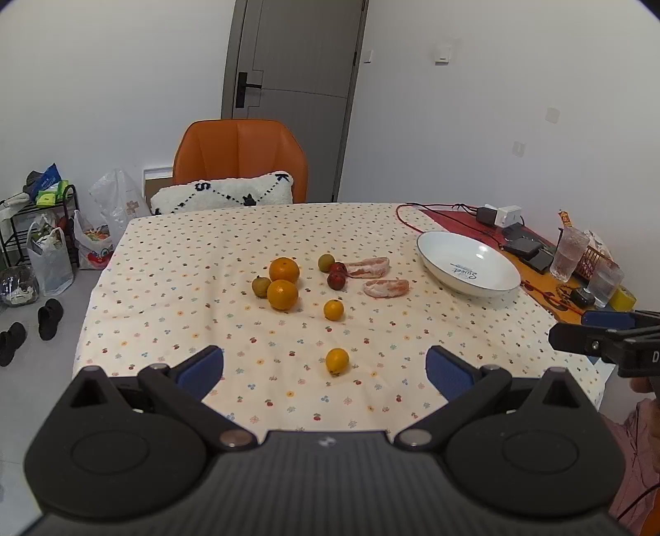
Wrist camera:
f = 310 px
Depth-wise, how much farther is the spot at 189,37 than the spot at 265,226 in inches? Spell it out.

Twenty-seven inches

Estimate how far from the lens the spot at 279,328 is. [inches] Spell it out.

Fourteen inches

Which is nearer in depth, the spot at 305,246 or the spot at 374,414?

The spot at 374,414

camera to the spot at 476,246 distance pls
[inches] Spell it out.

Twenty-two inches

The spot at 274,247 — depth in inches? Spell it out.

Twenty inches

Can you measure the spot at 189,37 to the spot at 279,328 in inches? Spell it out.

Seventy-four inches

